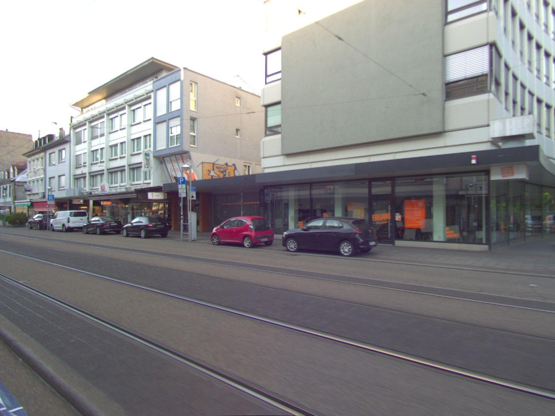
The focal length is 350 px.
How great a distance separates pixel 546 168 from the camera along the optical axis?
13.9 meters

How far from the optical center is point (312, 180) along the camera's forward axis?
1922 cm

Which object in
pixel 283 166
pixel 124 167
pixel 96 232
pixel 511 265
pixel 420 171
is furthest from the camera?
pixel 124 167

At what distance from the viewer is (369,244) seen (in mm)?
12871

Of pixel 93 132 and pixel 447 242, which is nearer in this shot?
pixel 447 242

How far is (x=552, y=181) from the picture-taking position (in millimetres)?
19515

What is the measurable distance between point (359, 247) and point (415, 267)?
2510 mm

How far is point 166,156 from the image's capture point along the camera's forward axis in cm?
2867

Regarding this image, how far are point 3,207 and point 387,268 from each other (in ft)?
222

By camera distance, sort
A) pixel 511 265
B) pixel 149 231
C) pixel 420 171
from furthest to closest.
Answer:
pixel 149 231
pixel 420 171
pixel 511 265

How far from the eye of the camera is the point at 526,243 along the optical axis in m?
17.6

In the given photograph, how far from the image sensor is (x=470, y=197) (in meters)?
27.6

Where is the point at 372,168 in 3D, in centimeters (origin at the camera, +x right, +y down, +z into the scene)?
(404, -164, 1501)

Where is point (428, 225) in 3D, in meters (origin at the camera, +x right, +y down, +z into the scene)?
(6.61, 0.76, 15.47)

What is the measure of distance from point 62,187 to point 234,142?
2656 cm

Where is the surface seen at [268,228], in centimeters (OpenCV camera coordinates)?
(-43, 98, 1658)

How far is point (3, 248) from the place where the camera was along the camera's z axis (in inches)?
560

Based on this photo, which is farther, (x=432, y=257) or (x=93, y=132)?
(x=93, y=132)

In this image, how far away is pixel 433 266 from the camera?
35.6 feet

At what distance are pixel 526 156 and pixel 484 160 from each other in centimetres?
116

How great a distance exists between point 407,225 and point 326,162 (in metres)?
5.18

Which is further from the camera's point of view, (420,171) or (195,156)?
(195,156)

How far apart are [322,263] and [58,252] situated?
982cm
